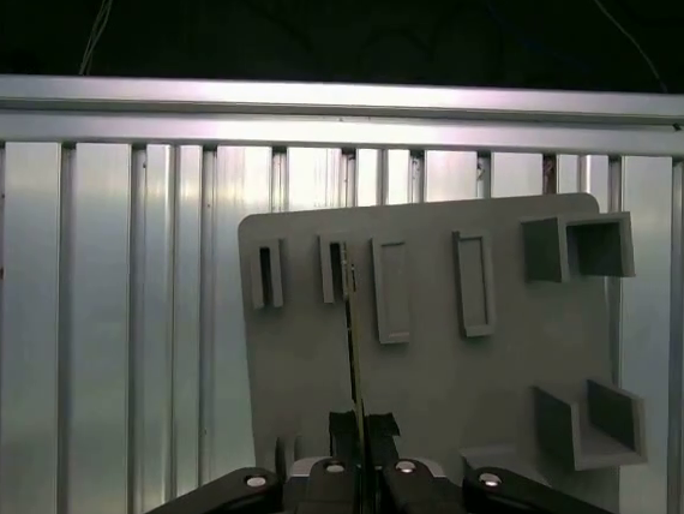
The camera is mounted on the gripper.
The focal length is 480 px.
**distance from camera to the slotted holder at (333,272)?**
25.4 cm

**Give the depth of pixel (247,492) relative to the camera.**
10.1 cm

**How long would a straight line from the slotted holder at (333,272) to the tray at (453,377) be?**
9.2 cm

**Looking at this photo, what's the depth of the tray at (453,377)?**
27.0 cm

